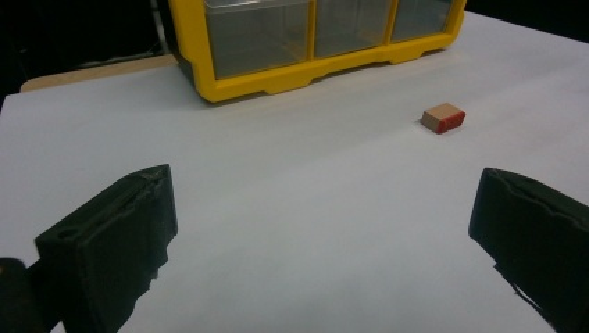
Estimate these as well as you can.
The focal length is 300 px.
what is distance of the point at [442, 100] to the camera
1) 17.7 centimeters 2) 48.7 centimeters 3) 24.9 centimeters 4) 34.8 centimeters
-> 4
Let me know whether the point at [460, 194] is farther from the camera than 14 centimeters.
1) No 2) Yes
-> 2
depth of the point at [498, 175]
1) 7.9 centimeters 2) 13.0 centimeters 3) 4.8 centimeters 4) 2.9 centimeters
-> 1
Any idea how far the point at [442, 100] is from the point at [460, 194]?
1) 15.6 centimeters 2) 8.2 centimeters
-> 1
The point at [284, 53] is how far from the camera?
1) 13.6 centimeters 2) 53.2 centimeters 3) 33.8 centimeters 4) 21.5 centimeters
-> 3
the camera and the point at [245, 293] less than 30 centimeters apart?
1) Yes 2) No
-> 1
